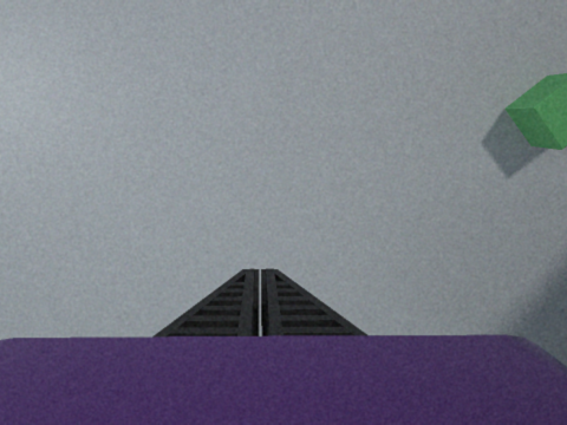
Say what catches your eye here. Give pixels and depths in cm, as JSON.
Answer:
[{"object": "cube", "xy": [556, 110], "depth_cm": 22.0}]

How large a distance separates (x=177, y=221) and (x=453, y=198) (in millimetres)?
163

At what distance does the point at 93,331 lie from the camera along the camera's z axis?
0.269 metres

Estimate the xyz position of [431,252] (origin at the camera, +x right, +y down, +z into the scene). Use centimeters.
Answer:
(8.9, 2.4, 26.4)

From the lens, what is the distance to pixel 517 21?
236 millimetres

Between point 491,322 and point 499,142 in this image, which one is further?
point 491,322

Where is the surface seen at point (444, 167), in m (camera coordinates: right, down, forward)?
(0.092, -0.026, 0.252)

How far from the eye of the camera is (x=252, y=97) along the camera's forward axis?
23.9 cm

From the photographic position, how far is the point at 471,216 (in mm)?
260

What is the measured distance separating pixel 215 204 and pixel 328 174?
69 mm

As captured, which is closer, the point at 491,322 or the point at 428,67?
the point at 428,67

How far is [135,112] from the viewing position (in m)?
0.239

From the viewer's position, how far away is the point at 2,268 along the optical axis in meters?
0.257

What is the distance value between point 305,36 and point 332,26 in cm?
1.5

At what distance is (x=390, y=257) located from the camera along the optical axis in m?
0.264

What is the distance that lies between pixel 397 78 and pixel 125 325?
22.1 centimetres

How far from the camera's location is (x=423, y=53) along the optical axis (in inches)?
9.35
